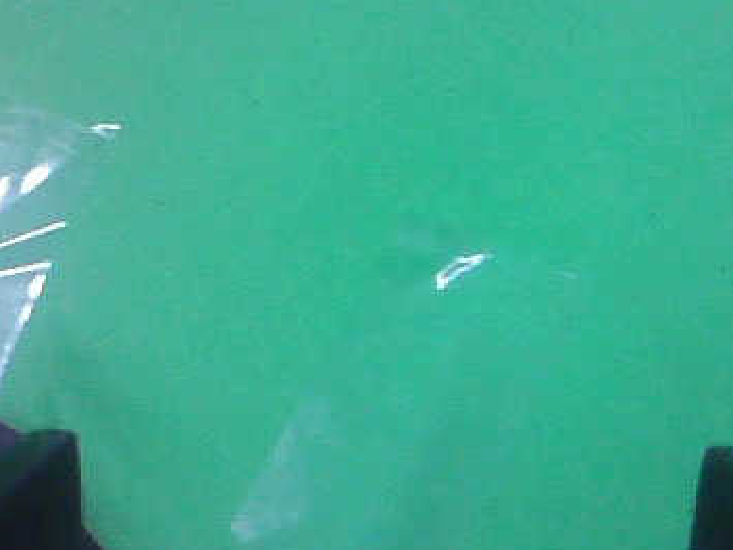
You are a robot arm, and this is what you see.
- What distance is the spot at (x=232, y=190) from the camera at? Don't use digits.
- Three hundred two millimetres.
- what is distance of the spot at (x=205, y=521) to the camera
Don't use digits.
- Two hundred ninety-four millimetres.
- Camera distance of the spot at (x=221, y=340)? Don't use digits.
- Two hundred ninety-eight millimetres.
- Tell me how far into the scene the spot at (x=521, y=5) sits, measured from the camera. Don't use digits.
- Three hundred four millimetres.
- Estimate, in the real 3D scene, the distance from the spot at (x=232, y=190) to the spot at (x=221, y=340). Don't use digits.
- Forty-three millimetres.
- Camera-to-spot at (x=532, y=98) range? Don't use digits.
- Three hundred millimetres.
